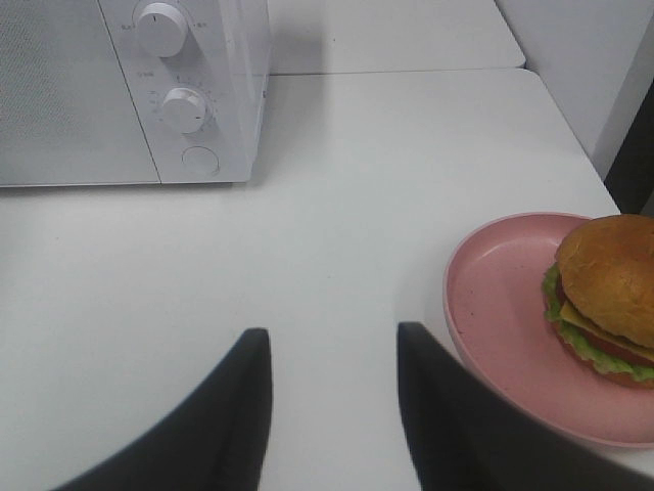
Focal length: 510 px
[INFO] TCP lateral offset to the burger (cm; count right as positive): 18.2
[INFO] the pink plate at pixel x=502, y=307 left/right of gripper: right
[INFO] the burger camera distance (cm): 32.8
